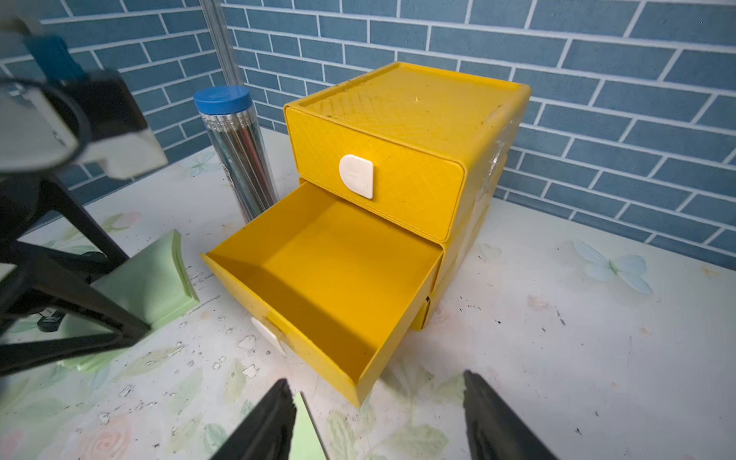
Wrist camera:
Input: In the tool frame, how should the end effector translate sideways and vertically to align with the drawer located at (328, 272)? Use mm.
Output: left: 57 mm, down: 78 mm
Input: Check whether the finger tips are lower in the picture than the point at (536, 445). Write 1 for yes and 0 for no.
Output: 0
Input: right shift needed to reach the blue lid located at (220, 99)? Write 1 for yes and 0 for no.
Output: 0
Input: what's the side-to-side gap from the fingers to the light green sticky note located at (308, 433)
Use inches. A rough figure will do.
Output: left: 3 in
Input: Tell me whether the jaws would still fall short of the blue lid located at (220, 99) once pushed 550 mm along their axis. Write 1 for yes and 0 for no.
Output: 0
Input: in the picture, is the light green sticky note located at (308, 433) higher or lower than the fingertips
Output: lower
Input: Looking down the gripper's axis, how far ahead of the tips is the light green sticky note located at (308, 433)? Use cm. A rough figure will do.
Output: 9 cm
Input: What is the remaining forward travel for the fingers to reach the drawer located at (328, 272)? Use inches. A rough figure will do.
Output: 7 in
